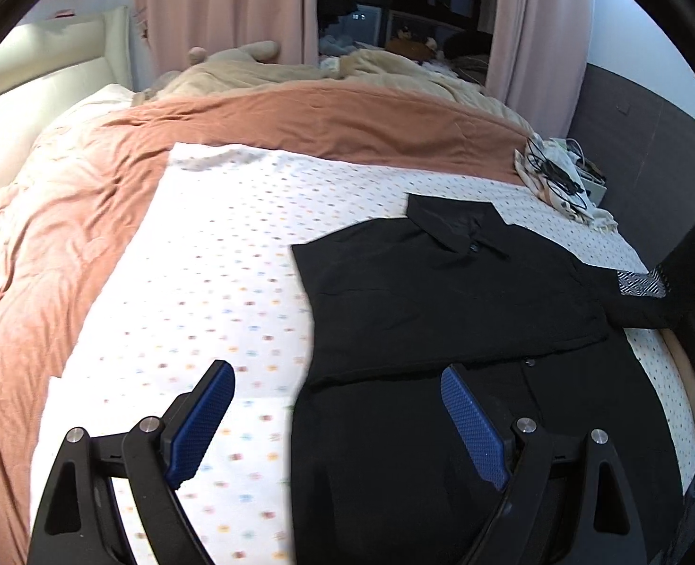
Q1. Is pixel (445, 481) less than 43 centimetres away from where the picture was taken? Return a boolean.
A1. True

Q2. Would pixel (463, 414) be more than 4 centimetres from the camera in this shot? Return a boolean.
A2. True

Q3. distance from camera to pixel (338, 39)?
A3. 128.6 centimetres.

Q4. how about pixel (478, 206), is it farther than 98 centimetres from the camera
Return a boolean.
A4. False

